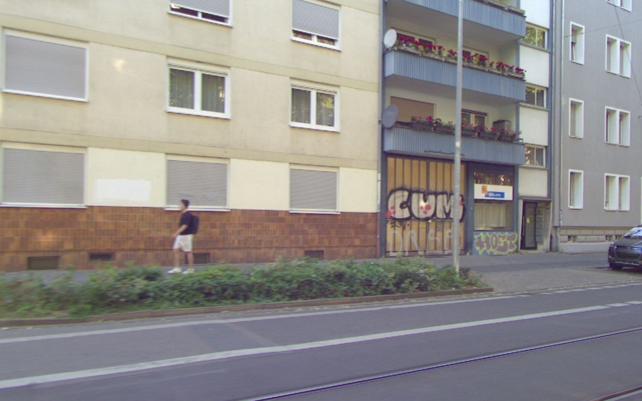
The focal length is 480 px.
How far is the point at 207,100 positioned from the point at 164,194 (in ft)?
10.5

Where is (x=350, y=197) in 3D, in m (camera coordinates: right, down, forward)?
(1.07, -0.09, 17.38)

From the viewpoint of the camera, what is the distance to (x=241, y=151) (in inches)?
601

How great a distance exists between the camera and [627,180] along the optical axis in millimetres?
26181

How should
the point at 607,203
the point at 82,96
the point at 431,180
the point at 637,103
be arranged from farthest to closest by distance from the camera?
1. the point at 637,103
2. the point at 607,203
3. the point at 431,180
4. the point at 82,96

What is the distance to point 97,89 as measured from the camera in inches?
522

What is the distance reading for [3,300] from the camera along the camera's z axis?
300 inches

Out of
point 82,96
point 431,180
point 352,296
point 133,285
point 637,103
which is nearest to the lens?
point 133,285

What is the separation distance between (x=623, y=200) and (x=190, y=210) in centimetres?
2382

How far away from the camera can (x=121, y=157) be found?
1352 cm

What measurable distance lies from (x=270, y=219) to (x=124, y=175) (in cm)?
459

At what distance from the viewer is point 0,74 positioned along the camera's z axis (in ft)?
40.1

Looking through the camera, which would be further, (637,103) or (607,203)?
(637,103)

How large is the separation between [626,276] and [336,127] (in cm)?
1001

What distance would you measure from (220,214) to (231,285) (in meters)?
5.98

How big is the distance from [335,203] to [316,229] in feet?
3.84

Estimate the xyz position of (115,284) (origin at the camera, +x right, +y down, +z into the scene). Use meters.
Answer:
(-3.54, 1.39, 8.32)

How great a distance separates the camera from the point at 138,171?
1373cm

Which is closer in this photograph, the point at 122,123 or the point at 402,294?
the point at 402,294

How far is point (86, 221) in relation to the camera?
13028 millimetres

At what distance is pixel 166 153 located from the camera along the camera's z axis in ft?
46.6

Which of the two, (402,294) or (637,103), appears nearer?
(402,294)

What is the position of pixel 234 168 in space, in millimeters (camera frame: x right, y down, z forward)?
(-2698, -948, 15174)
